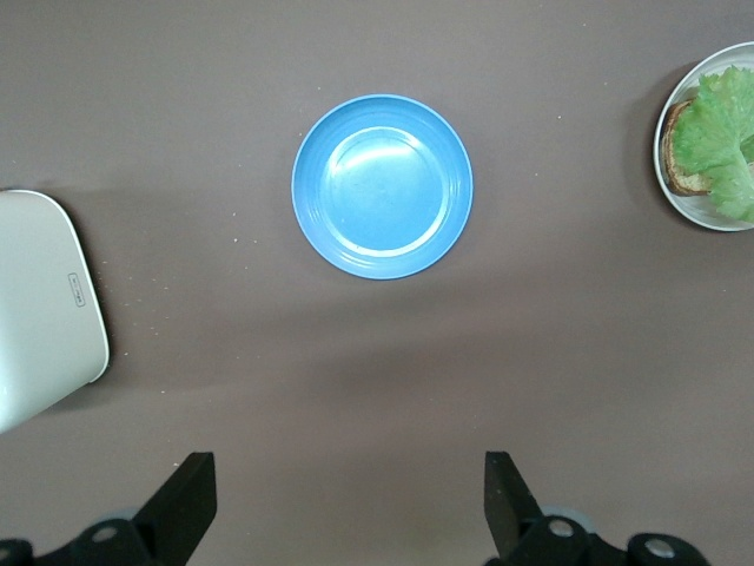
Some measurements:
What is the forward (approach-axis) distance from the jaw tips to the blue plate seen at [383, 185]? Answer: Roughly 36.3 cm ahead of the tips.
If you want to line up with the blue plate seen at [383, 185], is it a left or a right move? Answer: Right, that's it.
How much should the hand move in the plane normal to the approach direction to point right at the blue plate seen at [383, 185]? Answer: The gripper should go 1.3 cm to the right and 14.6 cm up.
